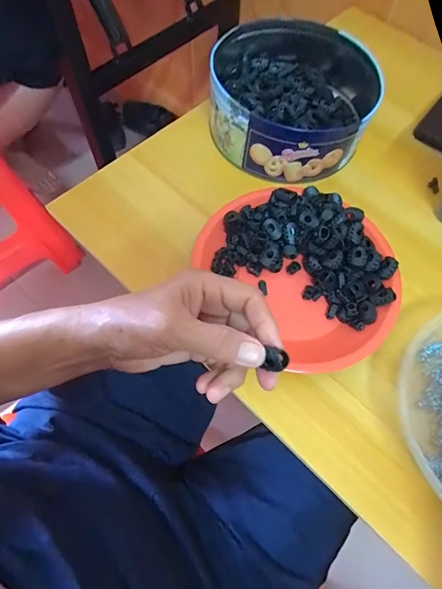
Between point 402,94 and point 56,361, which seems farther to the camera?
point 402,94

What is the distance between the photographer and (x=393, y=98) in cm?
47.4

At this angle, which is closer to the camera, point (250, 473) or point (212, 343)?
point (212, 343)

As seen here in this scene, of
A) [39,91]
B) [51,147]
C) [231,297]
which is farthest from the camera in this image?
[51,147]

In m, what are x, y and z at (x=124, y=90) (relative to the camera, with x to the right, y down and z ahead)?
(-0.294, -0.621, 1.085)

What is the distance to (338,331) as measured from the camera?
1.121ft

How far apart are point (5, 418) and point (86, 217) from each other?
26.4 centimetres

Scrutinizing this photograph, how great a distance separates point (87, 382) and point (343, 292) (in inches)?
11.82

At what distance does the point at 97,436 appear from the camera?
0.40m

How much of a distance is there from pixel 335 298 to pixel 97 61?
1.624 feet

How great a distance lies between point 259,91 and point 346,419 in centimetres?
37.9

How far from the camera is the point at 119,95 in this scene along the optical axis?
1.09 meters

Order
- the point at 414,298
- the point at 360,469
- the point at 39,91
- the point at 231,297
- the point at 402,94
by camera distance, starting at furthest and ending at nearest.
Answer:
1. the point at 39,91
2. the point at 402,94
3. the point at 414,298
4. the point at 360,469
5. the point at 231,297

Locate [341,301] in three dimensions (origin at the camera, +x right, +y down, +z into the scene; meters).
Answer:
(0.117, 0.006, 0.345)

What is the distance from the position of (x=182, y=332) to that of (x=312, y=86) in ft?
1.25

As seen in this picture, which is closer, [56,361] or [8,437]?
[56,361]

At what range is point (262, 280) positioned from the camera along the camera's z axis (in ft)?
1.19

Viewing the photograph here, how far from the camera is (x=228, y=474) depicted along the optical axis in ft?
1.29

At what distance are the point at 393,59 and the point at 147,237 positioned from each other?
1.391 ft

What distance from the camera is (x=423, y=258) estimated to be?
0.39 meters

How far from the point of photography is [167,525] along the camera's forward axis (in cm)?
35.5

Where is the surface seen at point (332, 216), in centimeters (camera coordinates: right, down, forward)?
(10.9, -7.6, 34.9)

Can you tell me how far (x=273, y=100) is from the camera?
1.358 feet
